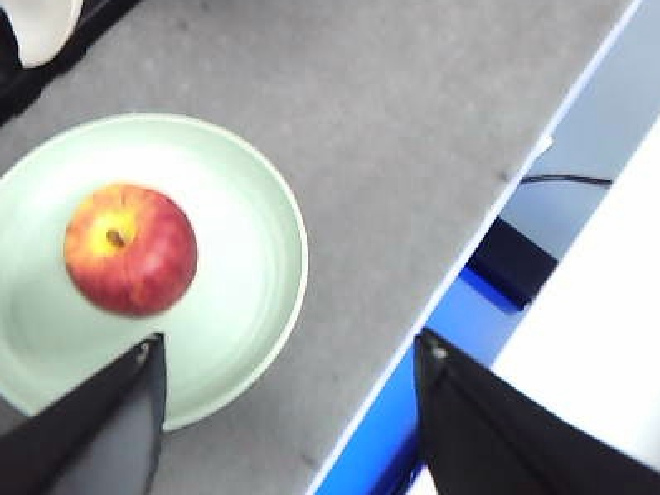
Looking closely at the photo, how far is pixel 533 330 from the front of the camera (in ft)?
1.487

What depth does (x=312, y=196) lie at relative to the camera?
48.2 centimetres

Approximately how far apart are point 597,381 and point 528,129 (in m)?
0.169

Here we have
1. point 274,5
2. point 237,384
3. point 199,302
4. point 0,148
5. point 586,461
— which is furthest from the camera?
point 274,5

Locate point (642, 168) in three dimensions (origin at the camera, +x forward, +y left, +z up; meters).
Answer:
(0.501, -0.203, 0.052)

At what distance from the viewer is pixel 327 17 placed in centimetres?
54.1

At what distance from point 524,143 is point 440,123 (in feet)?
0.186

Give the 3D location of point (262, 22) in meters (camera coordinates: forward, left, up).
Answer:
(0.536, 0.049, 0.164)

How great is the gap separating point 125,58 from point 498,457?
0.480 meters

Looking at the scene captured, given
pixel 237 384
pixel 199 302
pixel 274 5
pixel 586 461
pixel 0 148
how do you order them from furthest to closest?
pixel 274 5 > pixel 0 148 > pixel 199 302 > pixel 237 384 > pixel 586 461

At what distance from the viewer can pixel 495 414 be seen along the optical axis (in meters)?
0.100

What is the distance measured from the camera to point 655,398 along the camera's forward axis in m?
0.439

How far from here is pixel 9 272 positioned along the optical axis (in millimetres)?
441

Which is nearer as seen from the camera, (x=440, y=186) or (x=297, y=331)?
(x=297, y=331)

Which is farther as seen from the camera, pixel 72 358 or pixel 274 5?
pixel 274 5

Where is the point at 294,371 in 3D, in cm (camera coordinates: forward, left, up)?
(43.5, 2.1, -7.1)

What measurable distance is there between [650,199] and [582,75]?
10.2 centimetres

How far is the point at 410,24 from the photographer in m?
0.542

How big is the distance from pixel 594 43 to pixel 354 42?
0.171 meters

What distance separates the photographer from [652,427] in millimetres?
432

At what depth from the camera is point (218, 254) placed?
45.6 centimetres

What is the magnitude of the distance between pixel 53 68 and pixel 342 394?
0.960 ft

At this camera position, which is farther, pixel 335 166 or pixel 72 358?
pixel 335 166
